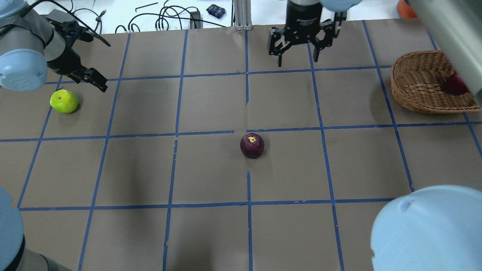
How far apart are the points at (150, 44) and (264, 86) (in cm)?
51.0
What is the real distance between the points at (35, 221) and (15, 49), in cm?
58.1
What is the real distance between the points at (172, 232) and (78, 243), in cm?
27.6
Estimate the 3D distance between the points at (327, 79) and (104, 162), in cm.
81.8
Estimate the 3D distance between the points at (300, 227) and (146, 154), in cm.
53.6
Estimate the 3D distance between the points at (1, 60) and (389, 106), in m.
1.02
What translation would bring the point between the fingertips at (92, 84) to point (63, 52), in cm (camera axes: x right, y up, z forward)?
2.5, 4.4, -16.4
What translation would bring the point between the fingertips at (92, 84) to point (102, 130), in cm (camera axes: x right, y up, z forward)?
-3.8, -13.4, 13.2
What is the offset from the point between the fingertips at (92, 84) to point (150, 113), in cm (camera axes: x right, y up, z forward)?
11.7, -7.2, 15.8
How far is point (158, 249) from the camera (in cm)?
74.5
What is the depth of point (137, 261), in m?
0.74
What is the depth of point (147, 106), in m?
0.95
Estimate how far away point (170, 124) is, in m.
0.91
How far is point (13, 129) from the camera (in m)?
0.94
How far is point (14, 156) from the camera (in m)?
0.90
